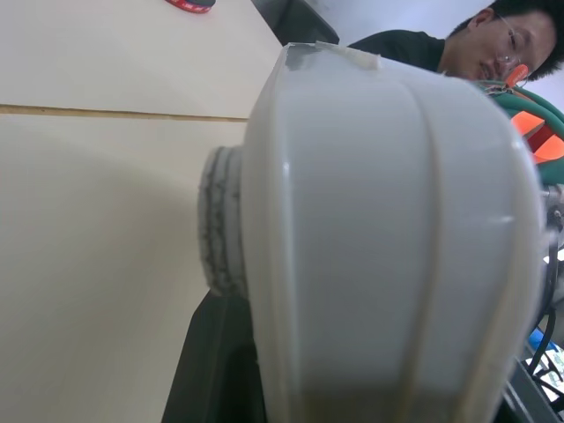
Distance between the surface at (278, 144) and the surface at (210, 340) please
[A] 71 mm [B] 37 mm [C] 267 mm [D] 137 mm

[B]

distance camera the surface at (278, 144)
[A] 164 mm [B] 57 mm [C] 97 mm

[B]

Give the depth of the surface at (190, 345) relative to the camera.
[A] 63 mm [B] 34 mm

[A]

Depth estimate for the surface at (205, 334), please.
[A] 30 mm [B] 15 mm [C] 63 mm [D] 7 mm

[C]

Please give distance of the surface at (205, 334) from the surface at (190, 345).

4 mm

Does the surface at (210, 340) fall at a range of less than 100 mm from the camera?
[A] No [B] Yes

[B]

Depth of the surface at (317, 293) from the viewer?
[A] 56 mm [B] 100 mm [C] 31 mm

[A]

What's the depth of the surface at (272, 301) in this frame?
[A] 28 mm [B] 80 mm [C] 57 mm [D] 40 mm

[C]

